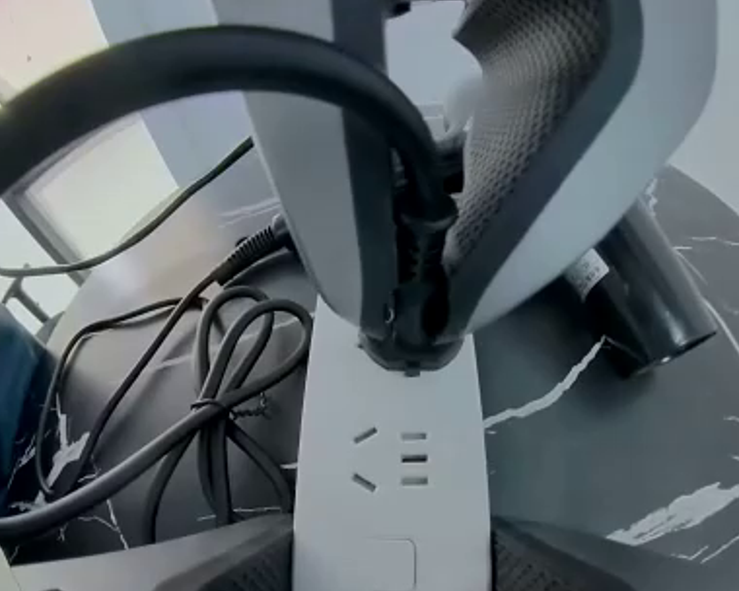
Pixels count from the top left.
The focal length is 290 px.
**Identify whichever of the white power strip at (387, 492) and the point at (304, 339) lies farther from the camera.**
the point at (304, 339)

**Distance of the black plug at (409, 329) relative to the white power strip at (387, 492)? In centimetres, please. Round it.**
5 centimetres

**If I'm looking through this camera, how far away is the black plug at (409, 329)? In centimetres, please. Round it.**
7 centimetres

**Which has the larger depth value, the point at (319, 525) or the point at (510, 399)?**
the point at (510, 399)

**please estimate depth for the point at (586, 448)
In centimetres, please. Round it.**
9 centimetres

